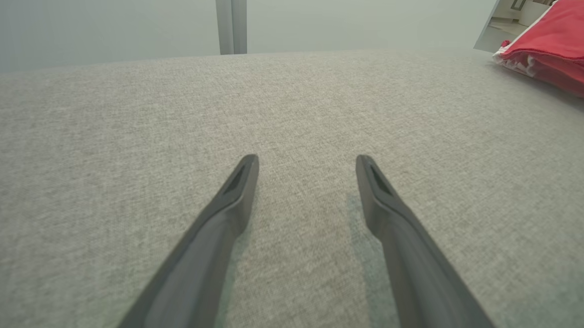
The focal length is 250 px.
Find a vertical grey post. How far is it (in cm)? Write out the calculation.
Position in the image: (226, 13)
Edges: (216, 15), (246, 15)
Apparent span = 246 - 216 = 30 px
Actual span: about 6.6 cm
Distance from the camera = focal length * actual span / apparent span = 250 * 6.6 / 30 = 55.0 cm
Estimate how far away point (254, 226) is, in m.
0.10
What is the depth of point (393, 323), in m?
0.08
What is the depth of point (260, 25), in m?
0.58
